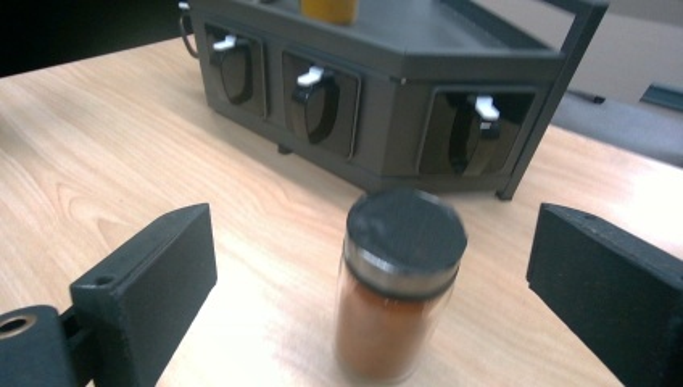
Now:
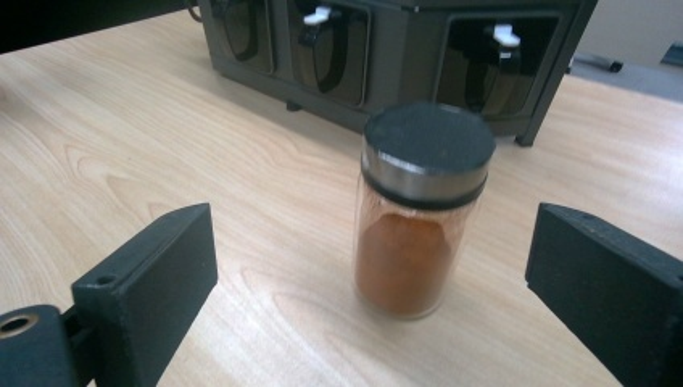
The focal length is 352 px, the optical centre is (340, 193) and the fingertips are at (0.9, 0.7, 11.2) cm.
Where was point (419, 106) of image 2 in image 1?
[400, 194]
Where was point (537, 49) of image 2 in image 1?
[515, 118]
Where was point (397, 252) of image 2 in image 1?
[373, 329]
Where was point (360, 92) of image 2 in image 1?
[348, 147]
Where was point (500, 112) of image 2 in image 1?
[481, 172]
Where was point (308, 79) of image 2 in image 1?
[299, 131]
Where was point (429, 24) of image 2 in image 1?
[415, 95]
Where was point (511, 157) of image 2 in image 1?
[491, 211]
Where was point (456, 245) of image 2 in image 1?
[428, 327]
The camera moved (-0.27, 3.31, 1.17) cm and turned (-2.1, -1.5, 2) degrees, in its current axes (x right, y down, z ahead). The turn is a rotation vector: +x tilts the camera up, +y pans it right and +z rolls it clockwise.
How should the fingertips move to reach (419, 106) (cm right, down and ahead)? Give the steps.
Same point in image 1: (400, 194)
Lens distortion: small
Without the rotation = (400, 194) rotated by (2.1, 1.5, -2) degrees = (409, 179)
Shift in y = 179 - 106 = 73 px
Pixels from centre = 179 - 193 = -14 px
Depth = (focal length * move down - pixels from centre * move ahead) / shift = (352 * 3.31 - (-14) * 1.17) / 73 = (1165.12 - (-16.38)) / 73 = 1181.5 / 73 = 16.2 cm
Right of the camera = (x - centre x) * depth / focal length = (419 - 340) * 16.2 / 352 = 3.6 cm
Down from the camera = (y - centre y) * depth / focal length = (106 - 193) * 16.2 / 352 = -4.0 cm
Offset = (right, down, depth) - fingertips = (3.6, -4.0, 16.2) - (0.9, 0.7, 11.2) = (2.7, -4.7, 5.0) cm
Is that point where the fingertips would close? no
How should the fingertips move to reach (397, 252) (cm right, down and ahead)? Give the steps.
Same point in image 1: (373, 329)
Lens distortion: small
Without the rotation = (373, 329) rotated by (2.1, 1.5, -2) degrees = (386, 313)
Shift in y = 313 - 252 = 61 px
Pixels from centre = 313 - 193 = 120 px
Depth = (focal length * move down - pixels from centre * move ahead) / shift = (352 * 3.31 - 120 * 1.17) / 61 = (1165.12 - 140.4) / 61 = 1024.72 / 61 = 16.8 cm
Right of the camera = (x - centre x) * depth / focal length = (397 - 340) * 16.8 / 352 = 2.7 cm
Down from the camera = (y - centre y) * depth / focal length = (252 - 193) * 16.8 / 352 = 2.8 cm
Offset = (right, down, depth) - fingertips = (2.7, 2.8, 16.8) - (0.9, 0.7, 11.2) = (1.8, 2.1, 5.6) cm
Is that point where the fingertips would close? no
